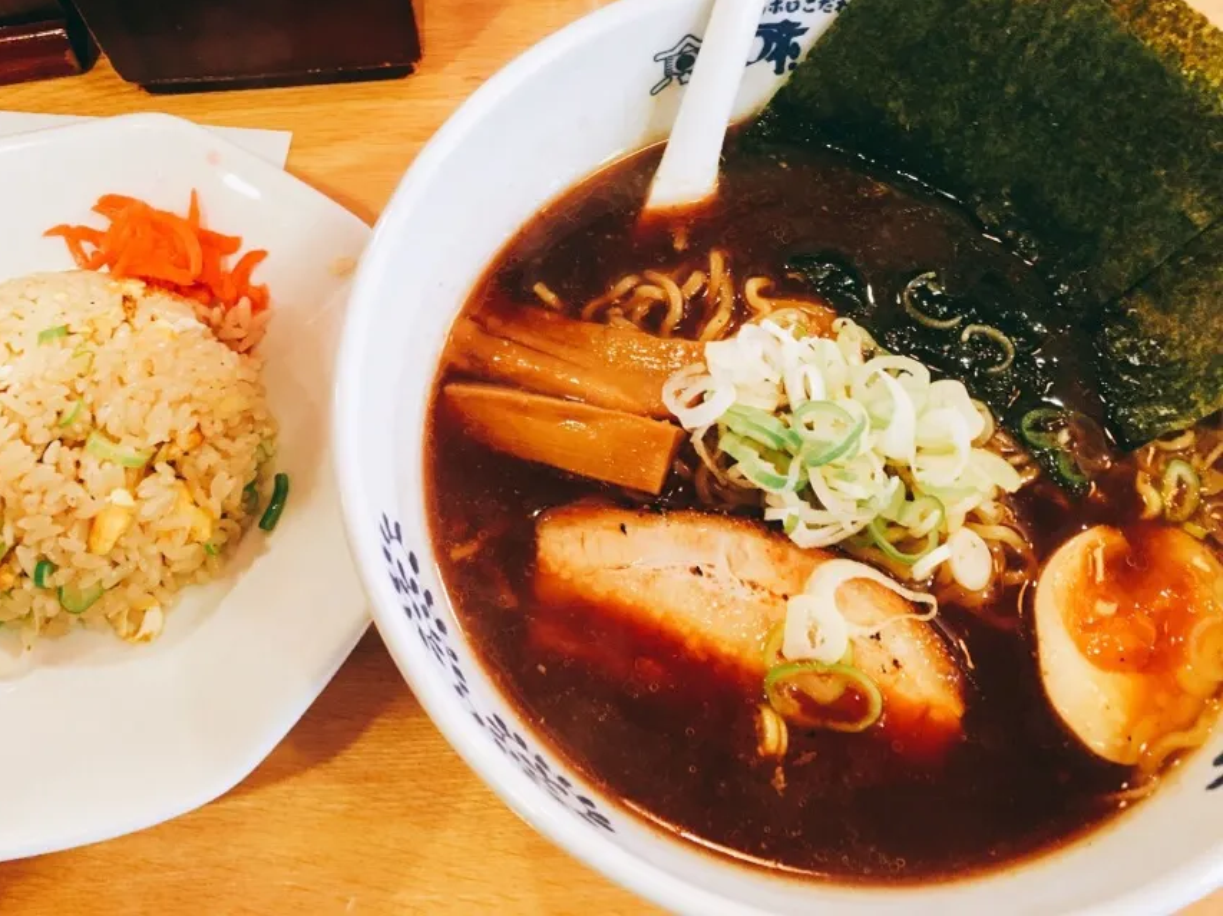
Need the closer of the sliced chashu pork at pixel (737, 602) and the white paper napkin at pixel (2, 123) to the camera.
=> the sliced chashu pork
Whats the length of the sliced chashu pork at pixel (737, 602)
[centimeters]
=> approximately 9.1 centimeters
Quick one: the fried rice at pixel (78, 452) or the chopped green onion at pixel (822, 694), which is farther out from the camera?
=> the fried rice
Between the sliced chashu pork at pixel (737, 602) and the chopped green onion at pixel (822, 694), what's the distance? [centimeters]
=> approximately 2.4 centimeters
